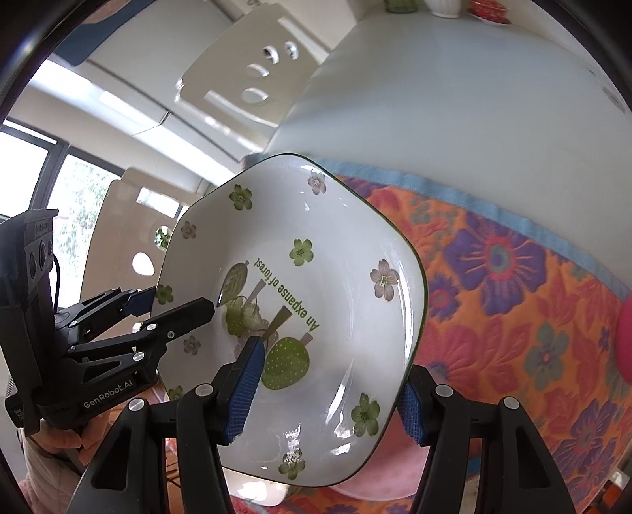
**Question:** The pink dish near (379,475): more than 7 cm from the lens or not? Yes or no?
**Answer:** yes

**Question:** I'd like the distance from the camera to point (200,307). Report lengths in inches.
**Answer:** 5.7 in.

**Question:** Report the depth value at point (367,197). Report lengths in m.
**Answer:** The camera is 0.258 m from point (367,197).

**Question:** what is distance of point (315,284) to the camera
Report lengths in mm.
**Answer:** It's 127 mm away.

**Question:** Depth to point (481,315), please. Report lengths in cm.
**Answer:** About 19.2 cm.

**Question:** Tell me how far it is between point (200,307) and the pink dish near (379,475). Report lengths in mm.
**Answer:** It's about 215 mm.

